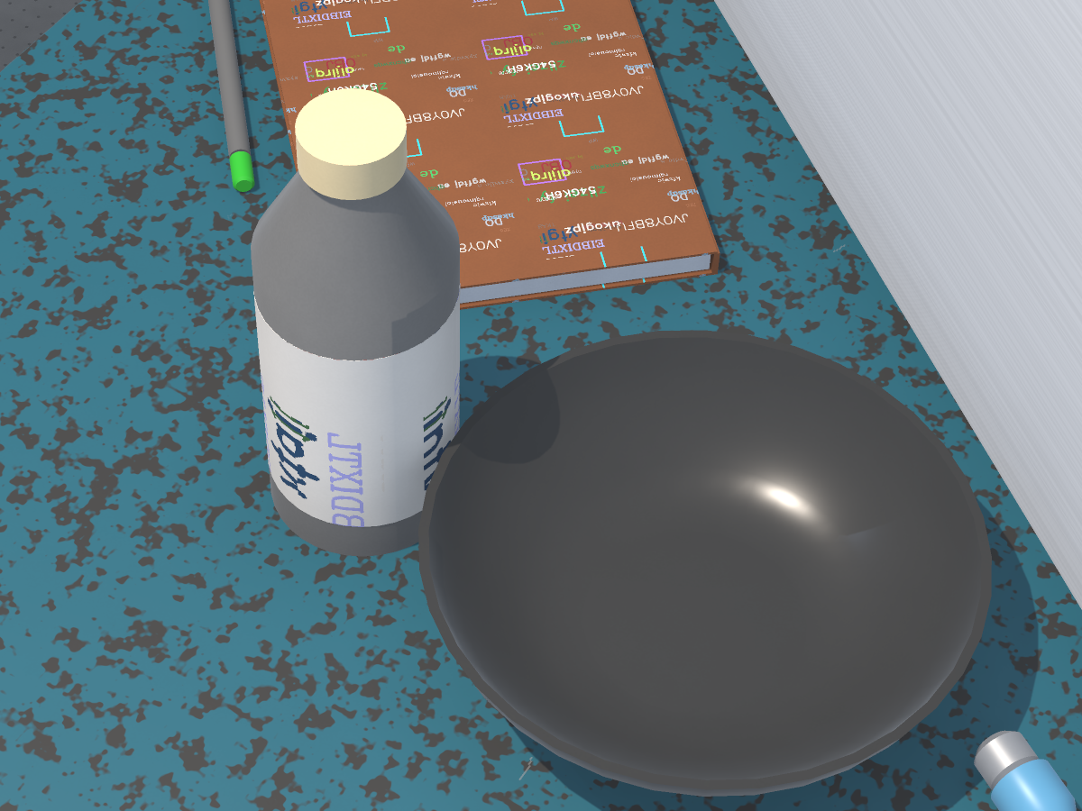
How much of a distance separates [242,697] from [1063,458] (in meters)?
0.26

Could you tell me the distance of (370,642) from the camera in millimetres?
765

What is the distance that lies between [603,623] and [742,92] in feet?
0.81

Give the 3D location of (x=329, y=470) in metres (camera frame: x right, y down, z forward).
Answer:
(-0.063, 0.019, 0.755)

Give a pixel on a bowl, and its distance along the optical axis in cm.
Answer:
(704, 561), 78.3 cm

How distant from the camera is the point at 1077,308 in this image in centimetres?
73.3

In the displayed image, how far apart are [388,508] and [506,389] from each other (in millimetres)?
51

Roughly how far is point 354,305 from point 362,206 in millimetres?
28

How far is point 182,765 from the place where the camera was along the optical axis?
735 mm

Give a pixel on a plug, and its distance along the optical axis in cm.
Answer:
(1020,776), 71.9 cm

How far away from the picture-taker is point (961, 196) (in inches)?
31.09

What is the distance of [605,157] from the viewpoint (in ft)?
2.90

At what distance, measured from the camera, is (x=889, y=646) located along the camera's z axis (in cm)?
75.3

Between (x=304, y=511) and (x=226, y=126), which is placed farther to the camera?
(x=226, y=126)

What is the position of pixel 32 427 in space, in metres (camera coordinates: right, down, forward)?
(-0.163, 0.007, 0.815)

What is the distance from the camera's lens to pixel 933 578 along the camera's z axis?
2.482ft

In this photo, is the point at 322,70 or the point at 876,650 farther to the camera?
the point at 322,70

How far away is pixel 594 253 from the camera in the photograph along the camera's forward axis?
33.68 inches
